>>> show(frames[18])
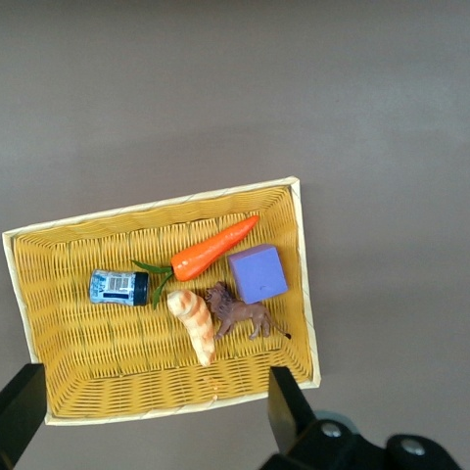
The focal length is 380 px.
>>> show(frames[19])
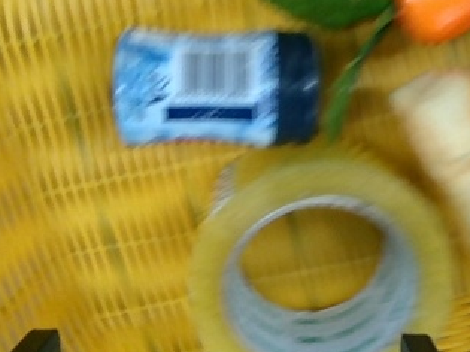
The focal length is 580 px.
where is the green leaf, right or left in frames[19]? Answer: right
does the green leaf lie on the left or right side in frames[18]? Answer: left
